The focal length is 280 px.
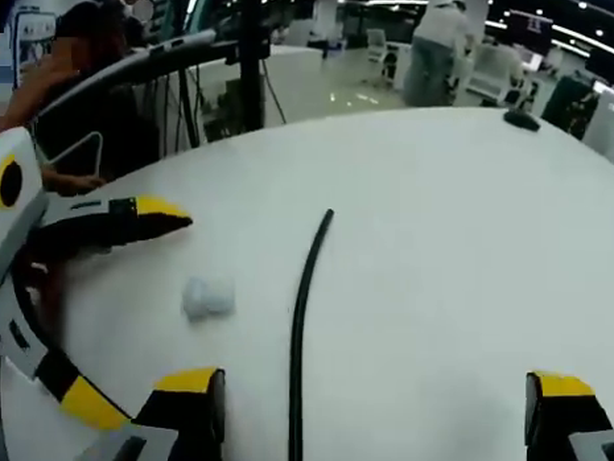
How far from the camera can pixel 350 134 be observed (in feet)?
1.221

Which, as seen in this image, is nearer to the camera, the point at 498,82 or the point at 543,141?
the point at 543,141

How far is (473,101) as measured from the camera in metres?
2.693

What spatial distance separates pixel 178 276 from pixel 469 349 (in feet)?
0.644

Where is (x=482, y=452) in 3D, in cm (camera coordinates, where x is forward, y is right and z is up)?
(8.4, 7.9, -11.0)

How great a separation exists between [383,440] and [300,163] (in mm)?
270

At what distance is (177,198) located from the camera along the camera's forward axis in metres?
0.262

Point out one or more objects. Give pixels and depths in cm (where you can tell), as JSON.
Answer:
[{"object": "cable", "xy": [301, 308]}, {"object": "gland", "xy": [207, 297], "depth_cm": 16.7}]

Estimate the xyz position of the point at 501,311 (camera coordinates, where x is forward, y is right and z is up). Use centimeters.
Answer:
(14.8, 12.7, -5.4)

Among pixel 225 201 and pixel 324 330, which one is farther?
pixel 225 201

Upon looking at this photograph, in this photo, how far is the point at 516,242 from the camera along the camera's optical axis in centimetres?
19.8

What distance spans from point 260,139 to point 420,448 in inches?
14.57

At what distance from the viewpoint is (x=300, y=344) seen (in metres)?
0.144

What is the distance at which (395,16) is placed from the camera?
368.5cm

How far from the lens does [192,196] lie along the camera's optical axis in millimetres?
265

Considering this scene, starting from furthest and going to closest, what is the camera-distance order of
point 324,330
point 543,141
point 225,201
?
point 543,141, point 225,201, point 324,330

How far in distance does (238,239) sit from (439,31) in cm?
352.3

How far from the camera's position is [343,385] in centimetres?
12.6
